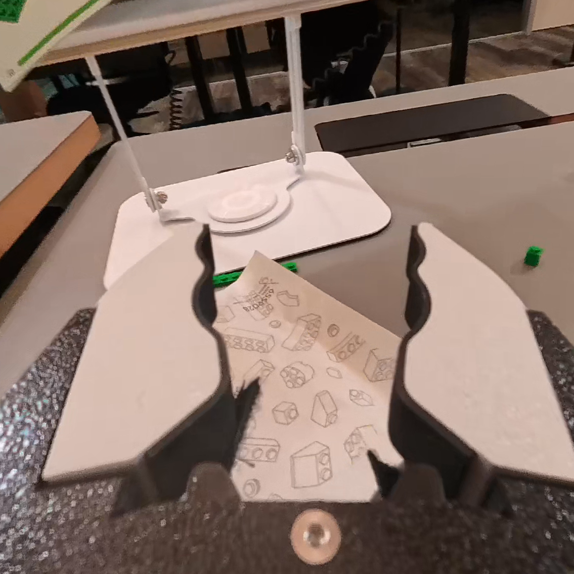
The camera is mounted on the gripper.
The vector from the surface at (x=87, y=76) to the printed paper bag near (x=309, y=372) has a length of two hundred forty-nine centimetres.
Relative to the camera, the printed paper bag near (x=309, y=372) sits at a depth of twenty-one centimetres.
Looking through the camera, the surface at (x=87, y=76) is about two hundred fourteen centimetres away.
In this image, the depth of the surface at (x=1, y=297) is roughly thirty-two centimetres.
